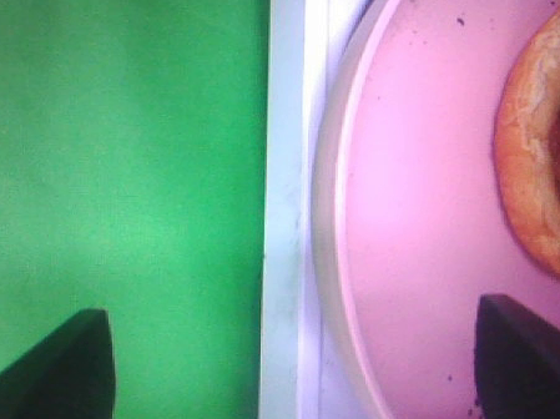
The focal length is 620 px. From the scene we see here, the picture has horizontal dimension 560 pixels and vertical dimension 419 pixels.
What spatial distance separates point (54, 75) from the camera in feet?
0.687

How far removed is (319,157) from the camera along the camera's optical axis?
0.629 feet

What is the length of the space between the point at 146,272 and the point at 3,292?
0.047m

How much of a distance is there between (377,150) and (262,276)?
73 millimetres

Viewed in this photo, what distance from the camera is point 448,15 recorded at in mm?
219

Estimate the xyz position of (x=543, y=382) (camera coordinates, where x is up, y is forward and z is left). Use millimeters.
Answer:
(-26, 97, -40)

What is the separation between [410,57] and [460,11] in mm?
28

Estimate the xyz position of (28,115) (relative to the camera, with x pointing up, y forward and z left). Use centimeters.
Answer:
(3.1, 20.6, 8.3)

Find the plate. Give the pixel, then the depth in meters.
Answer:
(425, 230), 0.220 meters

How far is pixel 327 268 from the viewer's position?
0.178 meters

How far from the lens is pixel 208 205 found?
238mm

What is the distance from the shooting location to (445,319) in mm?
224

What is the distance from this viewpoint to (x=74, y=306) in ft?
0.709

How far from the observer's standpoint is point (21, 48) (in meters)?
0.204

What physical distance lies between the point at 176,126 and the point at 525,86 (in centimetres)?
12.8
